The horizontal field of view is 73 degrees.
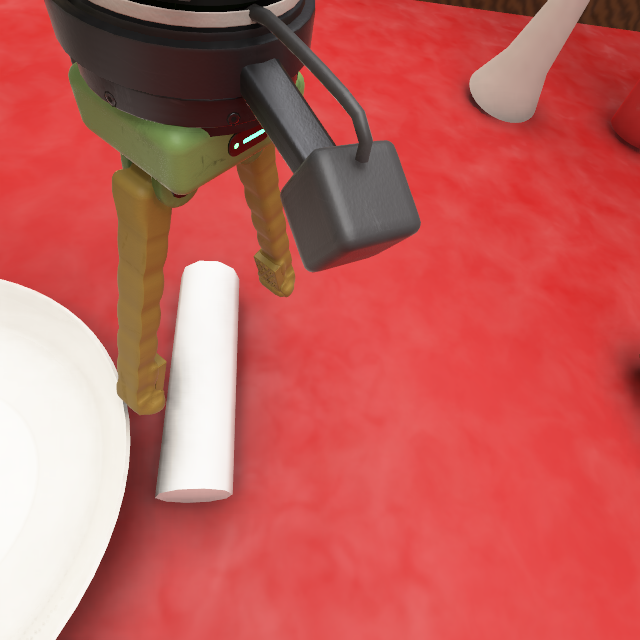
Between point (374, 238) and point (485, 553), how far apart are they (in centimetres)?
27.0

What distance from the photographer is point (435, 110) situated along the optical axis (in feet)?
1.831

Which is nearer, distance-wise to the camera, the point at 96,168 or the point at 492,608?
the point at 492,608

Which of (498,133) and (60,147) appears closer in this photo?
(60,147)

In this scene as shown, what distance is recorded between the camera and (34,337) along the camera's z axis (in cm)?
28.5

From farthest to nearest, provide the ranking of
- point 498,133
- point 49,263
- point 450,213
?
1. point 498,133
2. point 450,213
3. point 49,263

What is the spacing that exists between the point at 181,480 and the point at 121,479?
1.19 inches

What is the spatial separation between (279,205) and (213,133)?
9.4cm

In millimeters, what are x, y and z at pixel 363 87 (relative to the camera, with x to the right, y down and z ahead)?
(57, -303, 560)

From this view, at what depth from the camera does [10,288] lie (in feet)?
0.899

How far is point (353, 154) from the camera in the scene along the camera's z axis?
0.315 ft

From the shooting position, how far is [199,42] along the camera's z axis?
0.098 metres

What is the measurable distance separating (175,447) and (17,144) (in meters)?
0.355

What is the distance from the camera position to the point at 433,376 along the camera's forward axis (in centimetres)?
34.6

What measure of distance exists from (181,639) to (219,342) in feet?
0.550

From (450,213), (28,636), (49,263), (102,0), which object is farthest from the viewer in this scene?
(450,213)

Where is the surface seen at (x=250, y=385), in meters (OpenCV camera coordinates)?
(-0.051, 0.048, 0.317)

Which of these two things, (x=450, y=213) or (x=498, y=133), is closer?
(x=450, y=213)

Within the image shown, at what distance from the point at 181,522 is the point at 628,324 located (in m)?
0.425

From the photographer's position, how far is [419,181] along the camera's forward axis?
47.5 cm

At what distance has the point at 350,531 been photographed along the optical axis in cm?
27.5

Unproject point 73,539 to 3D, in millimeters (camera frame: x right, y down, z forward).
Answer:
(-135, 120, 235)

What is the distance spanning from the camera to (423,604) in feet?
0.854
